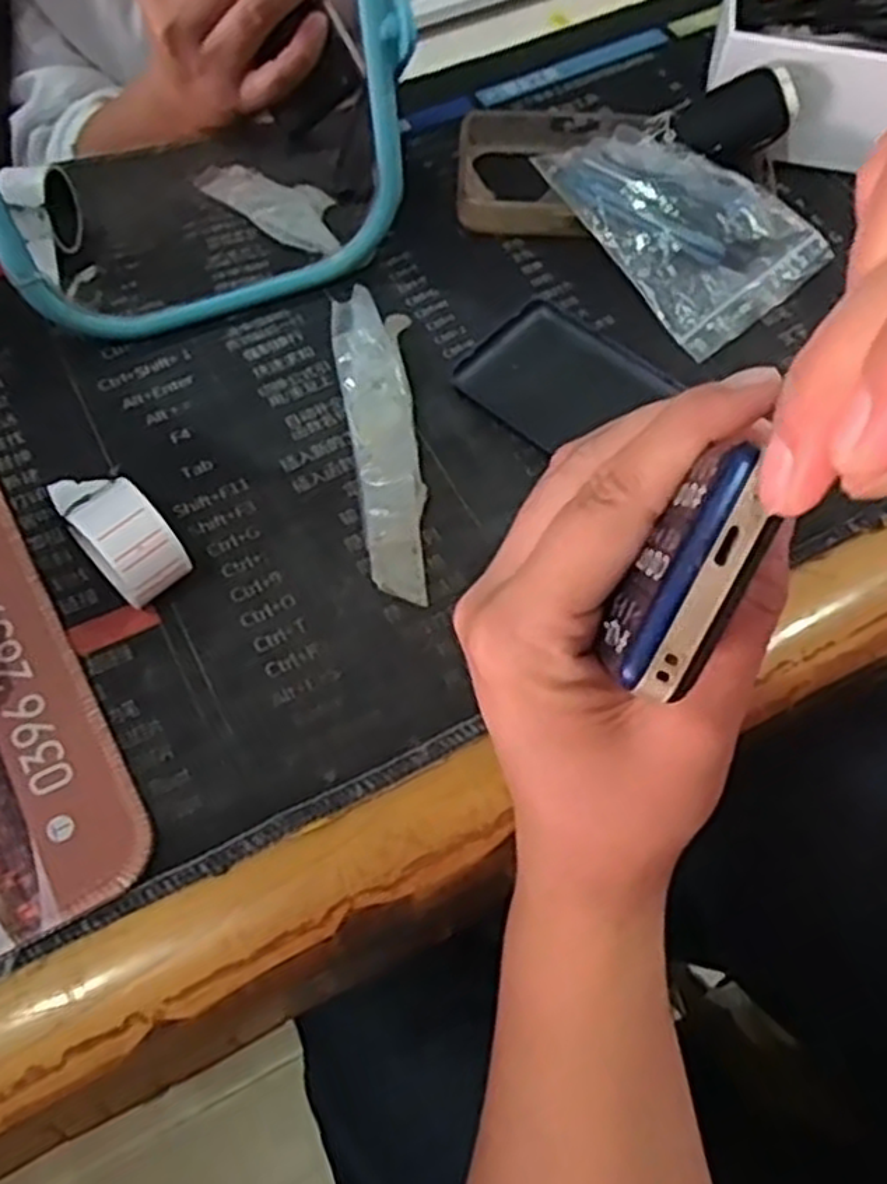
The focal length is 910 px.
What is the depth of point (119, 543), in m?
0.29
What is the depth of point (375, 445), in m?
0.33
